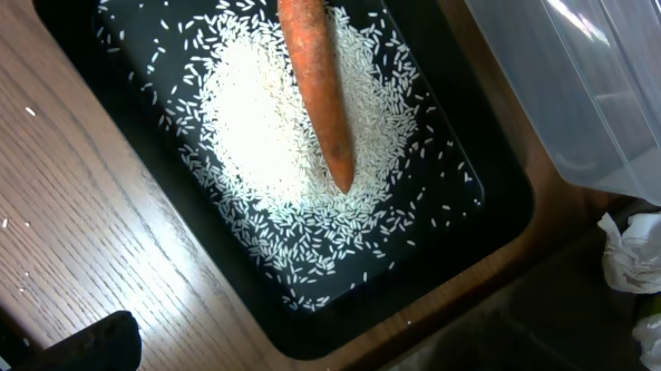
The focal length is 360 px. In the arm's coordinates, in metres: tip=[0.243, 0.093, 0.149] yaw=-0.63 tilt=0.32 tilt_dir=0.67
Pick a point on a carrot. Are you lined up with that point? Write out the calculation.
Carrot: pixel (320, 101)
Where the gripper would land: (284, 217)
Error right in the picture ≈ 0.020 m
Error up in the picture ≈ 0.076 m
Picture right, in the arm's axes = (cos(yaw), sin(yaw)) = (cos(-0.63), sin(-0.63)) = (0.808, -0.589)
Picture up, in the arm's axes = (-sin(yaw), cos(yaw)) = (0.589, 0.808)
Move = error right * picture right + error up * picture up = 0.020 * (0.808, -0.589) + 0.076 * (0.589, 0.808) = (0.061, 0.050) m
Target = tip + move = (0.243, 0.093) + (0.061, 0.050) = (0.304, 0.143) m
Length of the move = sqrt(0.061^2 + 0.050^2) = 0.079 m
Lined up (within 0.02 m)? 0.079 >= 0.02, so no
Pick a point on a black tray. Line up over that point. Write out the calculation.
Black tray: pixel (308, 334)
Where the gripper would land: (284, 217)
Error right in the picture ≈ 0.016 m
Error up in the picture ≈ -0.080 m
Picture right, in the arm's axes = (cos(yaw), sin(yaw)) = (cos(-0.63), sin(-0.63)) = (0.808, -0.589)
Picture up, in the arm's axes = (-sin(yaw), cos(yaw)) = (0.589, 0.808)
Move = error right * picture right + error up * picture up = 0.016 * (0.808, -0.589) + (-0.080) * (0.589, 0.808) = (-0.034, -0.074) m
Target = tip + move = (0.243, 0.093) + (-0.034, -0.074) = (0.209, 0.019) m
Length of the move = sqrt((-0.034)^2 + (-0.074)^2) = 0.081 m
Lined up already (within 0.02 m)? 0.081 >= 0.02, so no
